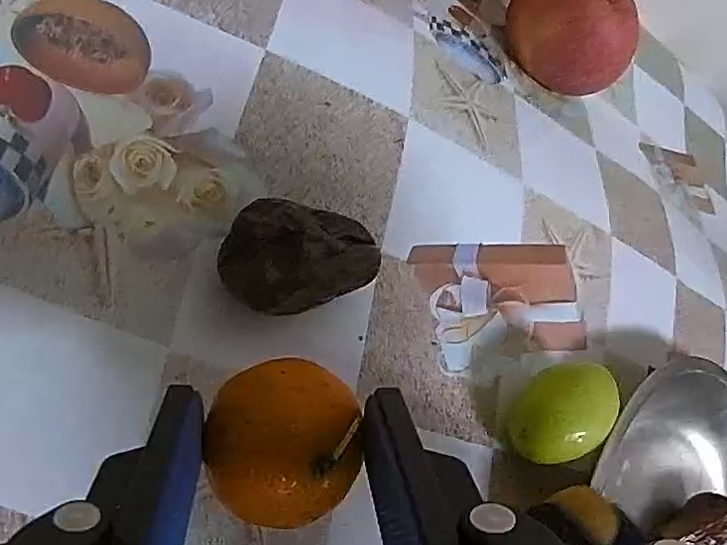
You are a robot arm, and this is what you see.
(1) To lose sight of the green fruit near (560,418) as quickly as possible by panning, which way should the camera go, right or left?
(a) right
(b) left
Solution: b
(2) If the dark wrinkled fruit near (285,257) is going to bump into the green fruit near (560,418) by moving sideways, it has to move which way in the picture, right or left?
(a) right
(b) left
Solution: a
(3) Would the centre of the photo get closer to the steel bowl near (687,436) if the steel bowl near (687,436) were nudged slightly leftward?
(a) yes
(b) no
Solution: a
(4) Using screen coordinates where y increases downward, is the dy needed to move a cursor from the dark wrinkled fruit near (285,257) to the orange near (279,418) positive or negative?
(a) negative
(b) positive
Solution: b
